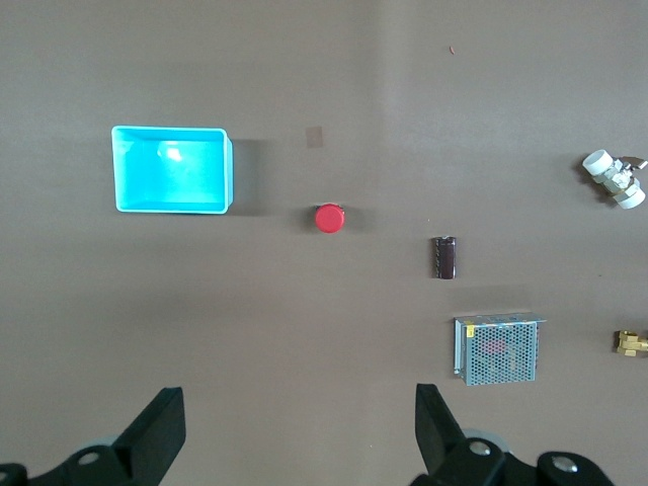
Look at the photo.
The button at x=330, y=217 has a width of 4 cm.
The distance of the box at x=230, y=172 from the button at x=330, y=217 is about 16 cm.
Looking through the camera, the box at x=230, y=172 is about 55 cm away.
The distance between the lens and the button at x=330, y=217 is 52 cm.
